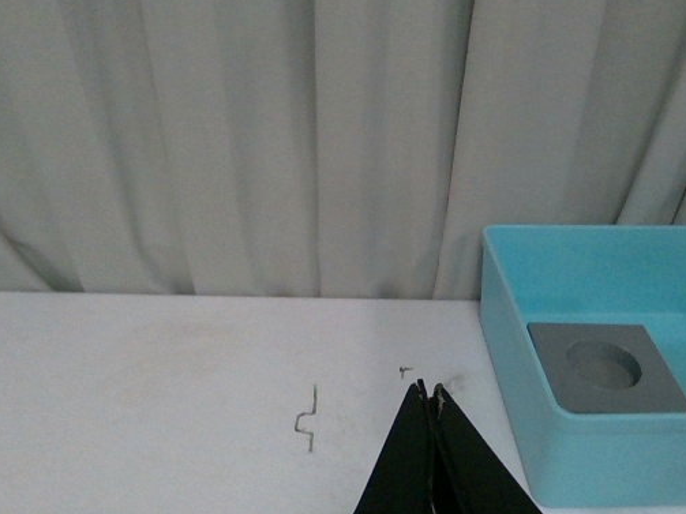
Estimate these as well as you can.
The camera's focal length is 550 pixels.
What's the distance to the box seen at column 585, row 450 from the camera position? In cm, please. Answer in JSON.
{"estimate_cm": 32.7}
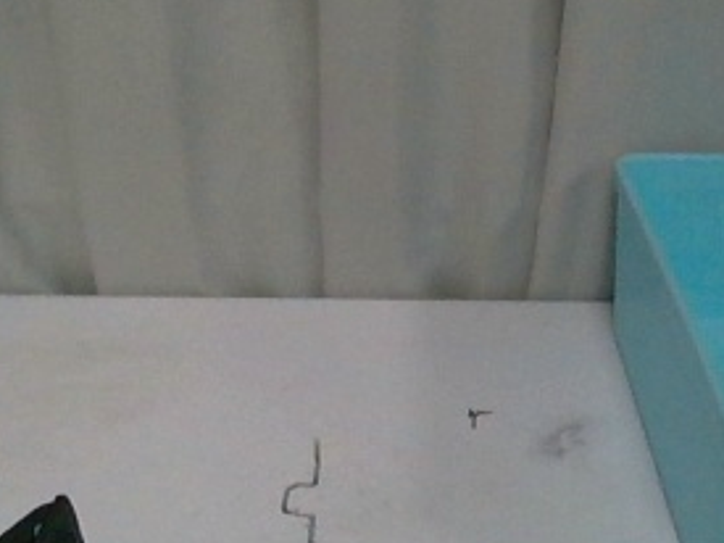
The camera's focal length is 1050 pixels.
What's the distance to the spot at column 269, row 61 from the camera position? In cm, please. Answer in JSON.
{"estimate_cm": 54.0}
